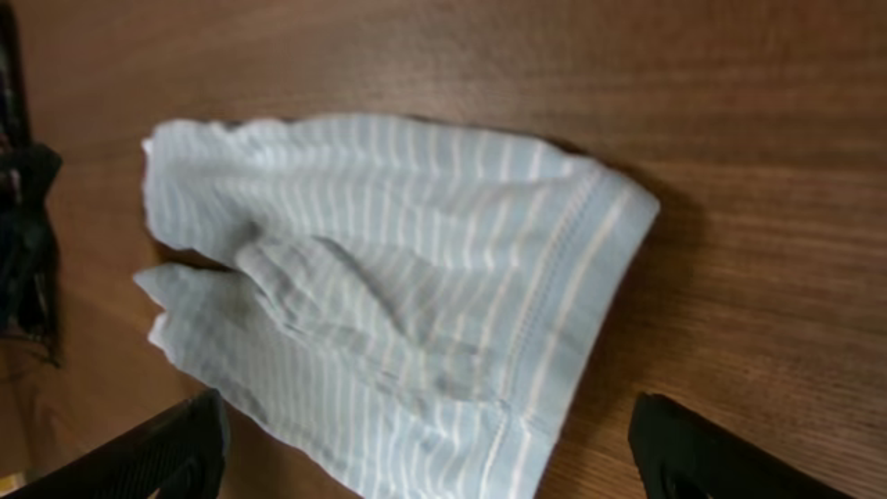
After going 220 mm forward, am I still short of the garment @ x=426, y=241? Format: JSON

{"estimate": false}

